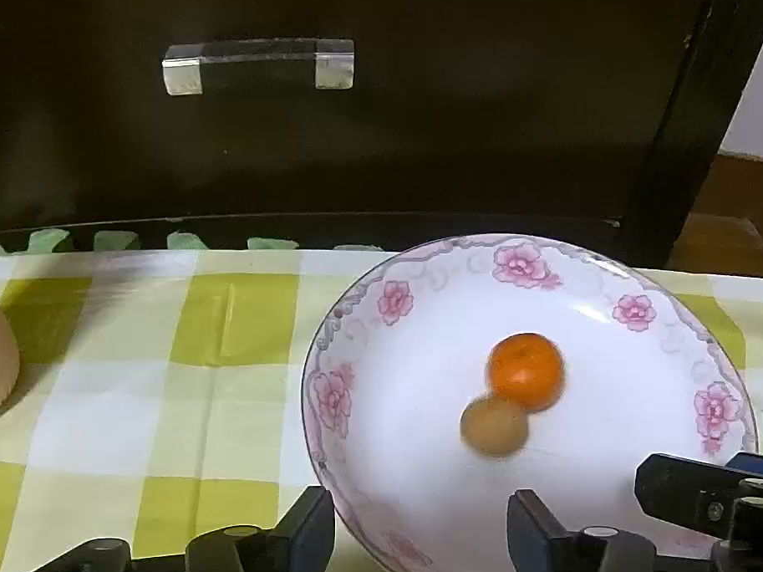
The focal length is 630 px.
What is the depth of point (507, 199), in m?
0.359
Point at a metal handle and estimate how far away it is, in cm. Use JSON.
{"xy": [224, 63], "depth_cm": 25.0}
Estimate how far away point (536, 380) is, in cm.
24.9
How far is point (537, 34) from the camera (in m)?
0.278
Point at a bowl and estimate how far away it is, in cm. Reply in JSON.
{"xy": [395, 362], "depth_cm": 26.3}
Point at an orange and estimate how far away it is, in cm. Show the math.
Location: (526, 370)
Edge pixels: (491, 351), (562, 387)
Size in the image = √((562 − 491)² + (387 − 351)²) = 80 px
Physical size ≈ 3.3 cm
Distance = focal length × physical size ÷ size in the image = 630 × 3.3 ÷ 80 = 26.0 cm
